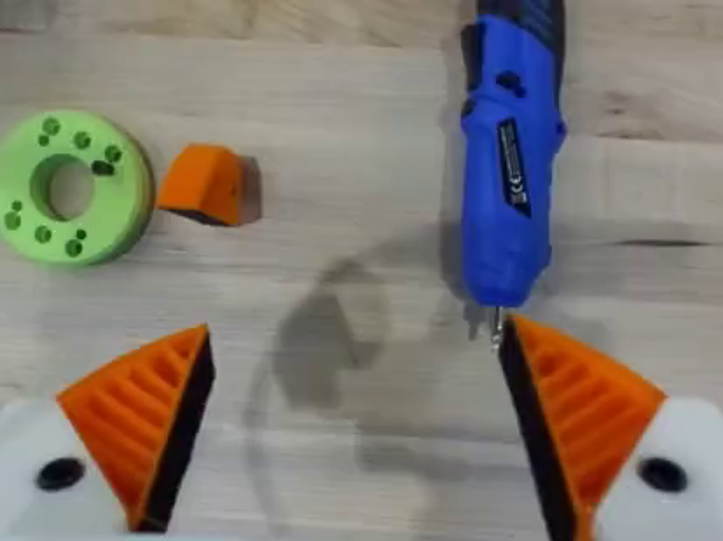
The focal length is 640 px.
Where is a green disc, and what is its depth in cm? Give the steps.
Location: (61, 138)
Edges: (70, 110), (70, 264)
Size in pixels = 264 − 110 = 154 px
Actual size ≈ 8.6 cm
Depth = focal length × actual size / size in pixels = 640 × 8.6 / 154 = 35.7 cm
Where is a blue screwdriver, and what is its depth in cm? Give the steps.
Location: (516, 131)
Edges: (465, 173), (552, 173)
Size in pixels = 552 − 465 = 87 px
Actual size ≈ 4.5 cm
Depth = focal length × actual size / size in pixels = 640 × 4.5 / 87 = 33.1 cm
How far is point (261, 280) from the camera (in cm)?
37.5
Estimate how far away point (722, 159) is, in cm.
36.2
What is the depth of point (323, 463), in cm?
37.7
